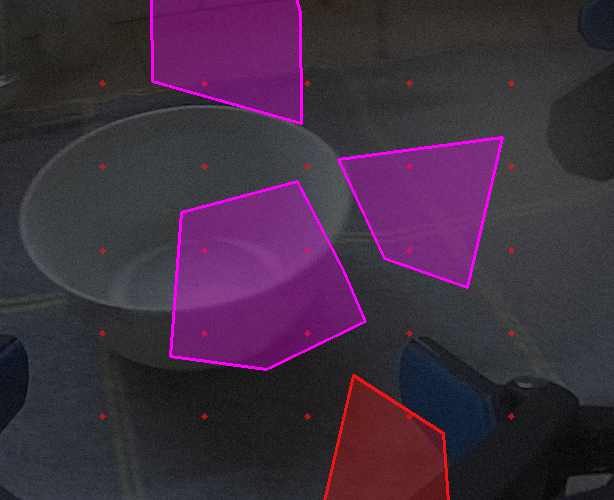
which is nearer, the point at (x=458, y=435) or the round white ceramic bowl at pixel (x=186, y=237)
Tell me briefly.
The point at (x=458, y=435), it seems.
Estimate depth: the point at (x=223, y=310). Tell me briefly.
About 17.9 cm from the camera.
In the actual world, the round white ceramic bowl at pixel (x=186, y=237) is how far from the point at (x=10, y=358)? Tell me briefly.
The distance is about 14.4 cm.
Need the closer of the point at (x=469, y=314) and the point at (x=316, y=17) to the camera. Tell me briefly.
Pretty sure it's the point at (x=469, y=314).
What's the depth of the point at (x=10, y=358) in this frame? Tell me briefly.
12.4 cm.
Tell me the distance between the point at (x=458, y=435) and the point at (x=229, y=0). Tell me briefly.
Around 42.7 cm, point to point.
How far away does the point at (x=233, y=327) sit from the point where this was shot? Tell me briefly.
It's about 18.9 cm away.
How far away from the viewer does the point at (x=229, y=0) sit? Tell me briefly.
It's about 47.0 cm away.
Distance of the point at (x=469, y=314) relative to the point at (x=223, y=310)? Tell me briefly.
Around 11.1 cm.
